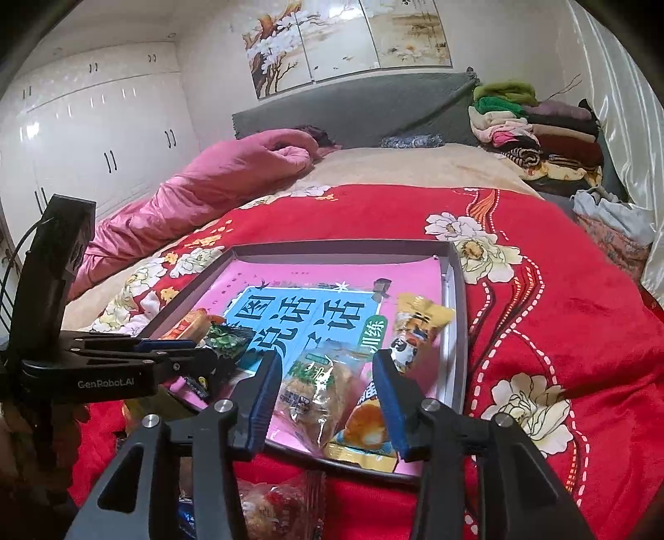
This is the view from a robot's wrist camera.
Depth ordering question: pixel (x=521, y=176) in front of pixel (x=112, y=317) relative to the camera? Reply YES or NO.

NO

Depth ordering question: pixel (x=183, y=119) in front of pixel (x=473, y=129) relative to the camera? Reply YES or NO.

NO

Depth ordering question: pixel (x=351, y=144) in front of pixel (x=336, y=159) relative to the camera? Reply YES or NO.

NO

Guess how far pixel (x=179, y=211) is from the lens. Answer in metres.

0.65 meters

